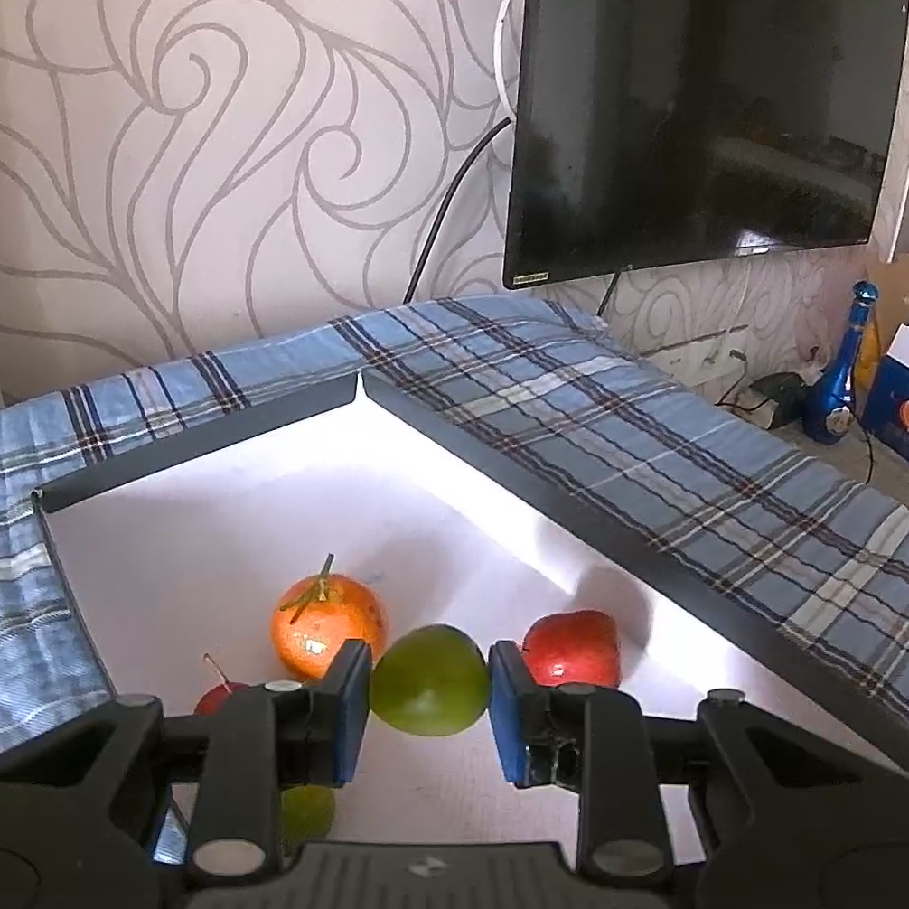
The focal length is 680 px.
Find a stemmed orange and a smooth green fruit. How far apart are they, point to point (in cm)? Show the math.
Stemmed orange: pixel (328, 620), depth ≈ 21.1 cm
Smooth green fruit: pixel (427, 679), depth ≈ 14.0 cm
Difference across the image ≈ 3.2 cm
Depth difference = 21.1 - 14.0 = 7.1 cm
Total distance = √(difference across the image² + depth difference²) = √(3.2² + 7.1²) = 7.8 cm
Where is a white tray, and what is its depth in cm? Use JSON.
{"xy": [213, 557], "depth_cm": 27.1}
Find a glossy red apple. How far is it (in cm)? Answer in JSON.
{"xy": [572, 650], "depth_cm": 20.4}
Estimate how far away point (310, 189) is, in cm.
52.6
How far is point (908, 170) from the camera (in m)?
1.18
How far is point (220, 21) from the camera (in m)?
0.40
